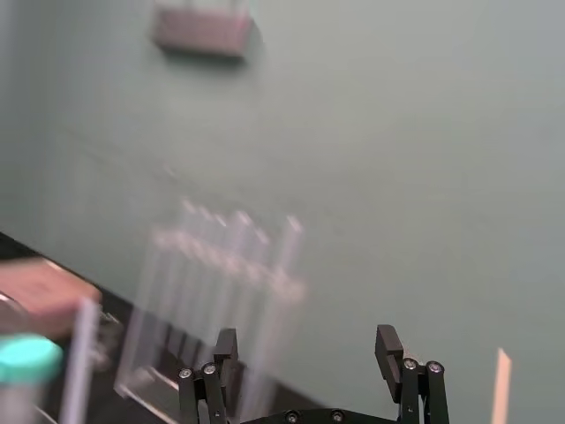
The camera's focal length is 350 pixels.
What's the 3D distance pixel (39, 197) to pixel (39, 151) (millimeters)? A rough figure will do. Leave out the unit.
142
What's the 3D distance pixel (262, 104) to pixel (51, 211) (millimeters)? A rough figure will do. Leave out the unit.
752
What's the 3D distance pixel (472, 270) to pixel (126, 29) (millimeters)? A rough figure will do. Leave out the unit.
1005
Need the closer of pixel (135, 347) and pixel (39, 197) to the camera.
pixel (135, 347)
